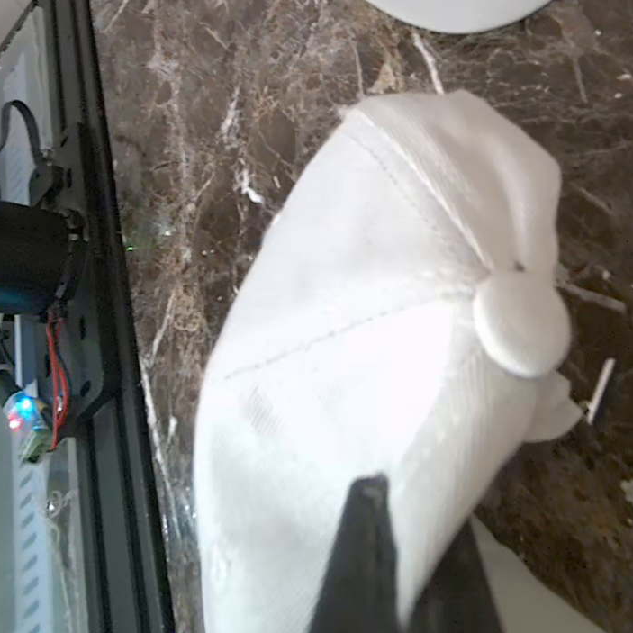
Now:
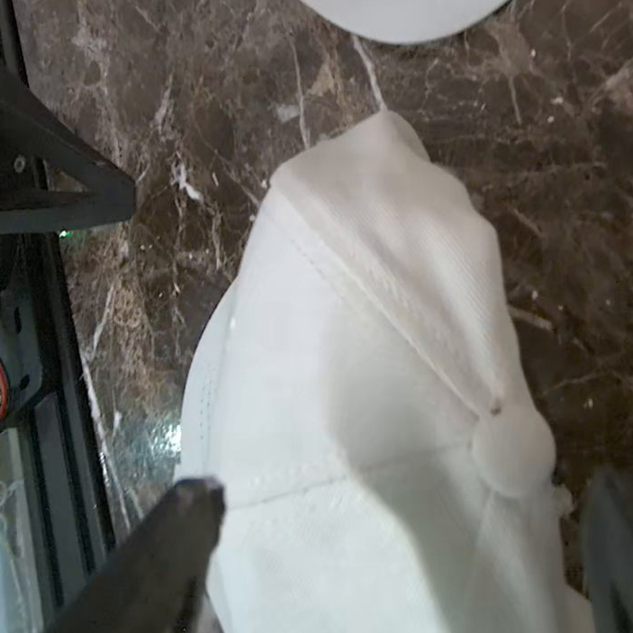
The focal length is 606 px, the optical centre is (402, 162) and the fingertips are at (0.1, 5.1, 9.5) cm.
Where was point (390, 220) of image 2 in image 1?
[457, 122]
